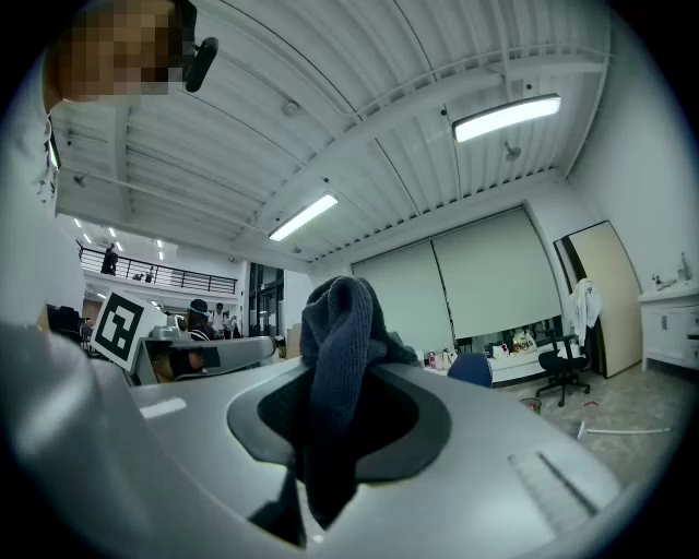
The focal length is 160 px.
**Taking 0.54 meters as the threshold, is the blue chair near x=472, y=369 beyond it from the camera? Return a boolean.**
True

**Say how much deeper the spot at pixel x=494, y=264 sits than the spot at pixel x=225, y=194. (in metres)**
0.42

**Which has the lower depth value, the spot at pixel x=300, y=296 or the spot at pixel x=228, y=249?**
spot at pixel x=228, y=249

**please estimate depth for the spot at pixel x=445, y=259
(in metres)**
2.68

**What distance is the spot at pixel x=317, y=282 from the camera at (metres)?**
4.20

